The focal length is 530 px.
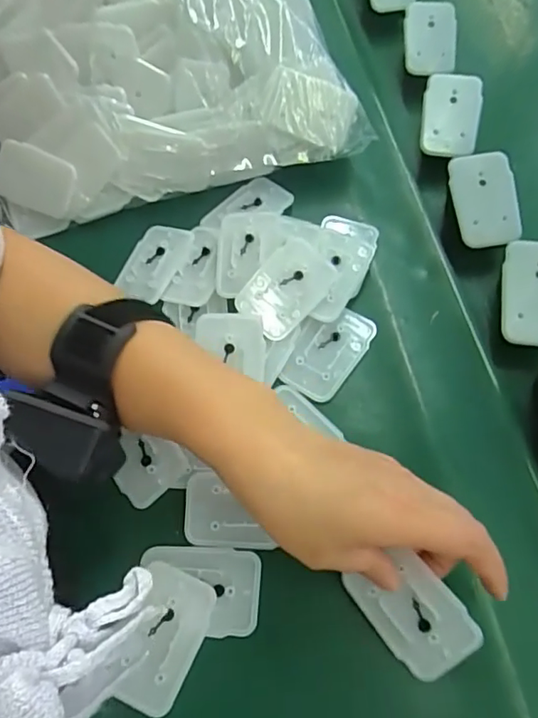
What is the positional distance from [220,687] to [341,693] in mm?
65

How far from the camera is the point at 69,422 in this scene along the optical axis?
264mm

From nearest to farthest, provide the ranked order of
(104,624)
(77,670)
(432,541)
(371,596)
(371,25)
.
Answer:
(77,670), (104,624), (432,541), (371,596), (371,25)

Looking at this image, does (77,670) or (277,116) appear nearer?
(77,670)

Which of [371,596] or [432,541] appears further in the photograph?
[371,596]

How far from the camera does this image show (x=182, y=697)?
0.926 feet

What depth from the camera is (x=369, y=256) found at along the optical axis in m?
0.37

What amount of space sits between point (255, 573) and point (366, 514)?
0.345 ft

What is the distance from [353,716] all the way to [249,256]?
28.3 centimetres

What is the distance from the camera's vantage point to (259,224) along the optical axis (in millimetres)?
379

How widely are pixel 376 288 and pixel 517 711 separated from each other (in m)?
0.26

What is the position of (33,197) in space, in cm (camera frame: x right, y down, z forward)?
(-18.0, -12.4, 41.1)

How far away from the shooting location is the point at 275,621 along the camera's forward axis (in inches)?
11.53

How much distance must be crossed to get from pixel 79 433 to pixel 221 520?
0.10 m

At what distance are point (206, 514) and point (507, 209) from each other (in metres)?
0.28

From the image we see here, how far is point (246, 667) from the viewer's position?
0.29 metres

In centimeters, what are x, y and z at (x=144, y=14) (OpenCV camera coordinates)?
(-9.2, -25.4, 39.4)

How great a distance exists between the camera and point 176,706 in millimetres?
280

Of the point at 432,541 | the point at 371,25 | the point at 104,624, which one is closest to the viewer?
the point at 104,624

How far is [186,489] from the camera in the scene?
32.3cm

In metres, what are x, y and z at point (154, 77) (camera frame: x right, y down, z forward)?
(-0.085, -0.210, 0.398)

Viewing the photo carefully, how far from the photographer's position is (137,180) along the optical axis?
0.40 metres

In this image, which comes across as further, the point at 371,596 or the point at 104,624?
the point at 371,596
